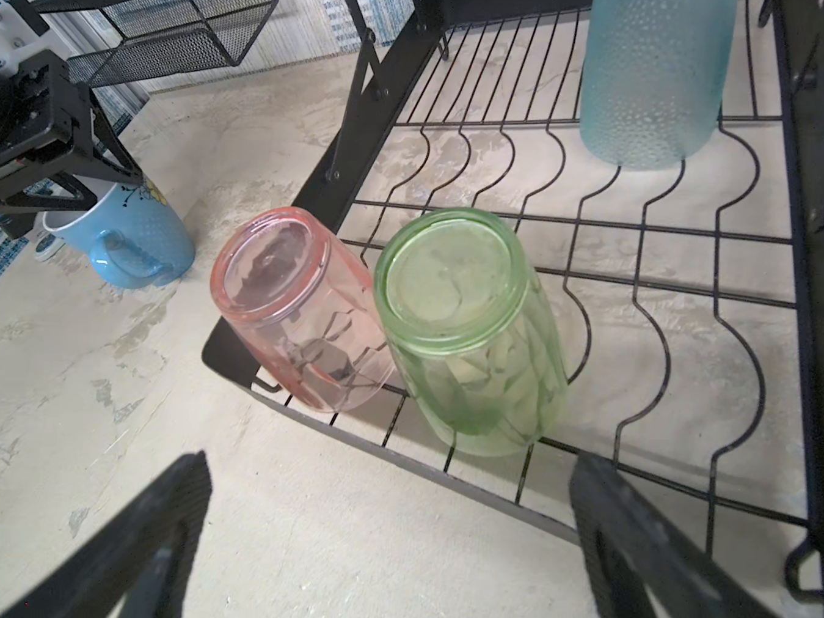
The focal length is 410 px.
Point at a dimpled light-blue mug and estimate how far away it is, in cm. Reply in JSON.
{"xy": [133, 238], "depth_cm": 35.2}
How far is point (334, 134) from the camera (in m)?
0.47
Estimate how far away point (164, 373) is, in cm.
34.7
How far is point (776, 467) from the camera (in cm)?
17.8
